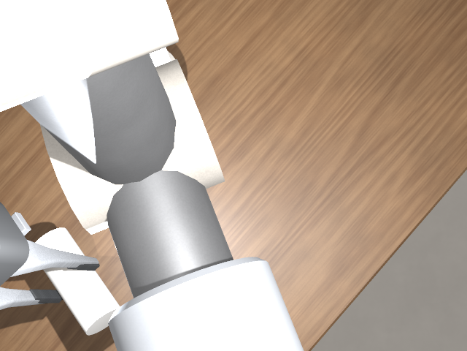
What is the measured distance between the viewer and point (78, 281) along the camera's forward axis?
549 millimetres

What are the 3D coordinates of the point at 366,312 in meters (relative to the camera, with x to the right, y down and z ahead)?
(0.261, 0.268, 1.501)

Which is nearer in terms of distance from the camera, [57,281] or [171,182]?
[171,182]

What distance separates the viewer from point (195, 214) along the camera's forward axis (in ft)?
1.076

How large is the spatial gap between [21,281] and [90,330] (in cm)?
15.4

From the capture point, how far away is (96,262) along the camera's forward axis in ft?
1.824

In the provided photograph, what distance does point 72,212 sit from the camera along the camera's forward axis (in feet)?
2.236

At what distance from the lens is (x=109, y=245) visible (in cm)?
67.8

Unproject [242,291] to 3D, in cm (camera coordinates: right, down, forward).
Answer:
(0.4, 4.6, 30.6)

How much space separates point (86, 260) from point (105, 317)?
0.043 metres

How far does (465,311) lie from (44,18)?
4.739 ft

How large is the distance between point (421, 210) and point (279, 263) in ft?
0.443

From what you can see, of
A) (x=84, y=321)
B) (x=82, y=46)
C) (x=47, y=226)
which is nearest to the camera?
(x=82, y=46)

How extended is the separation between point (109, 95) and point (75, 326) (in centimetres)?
47.3

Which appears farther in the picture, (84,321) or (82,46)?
(84,321)

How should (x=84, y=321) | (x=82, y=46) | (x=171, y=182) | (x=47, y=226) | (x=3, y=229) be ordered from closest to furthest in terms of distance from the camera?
(x=82, y=46) < (x=171, y=182) < (x=3, y=229) < (x=84, y=321) < (x=47, y=226)

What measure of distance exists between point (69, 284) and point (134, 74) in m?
0.335

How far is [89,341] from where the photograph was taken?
67.0 cm

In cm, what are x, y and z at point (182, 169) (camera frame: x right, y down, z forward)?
(-2.2, -0.3, 33.2)

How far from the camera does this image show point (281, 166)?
0.685 m

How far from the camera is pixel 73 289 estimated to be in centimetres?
54.8

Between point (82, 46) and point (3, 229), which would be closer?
point (82, 46)

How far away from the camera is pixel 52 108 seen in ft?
0.761
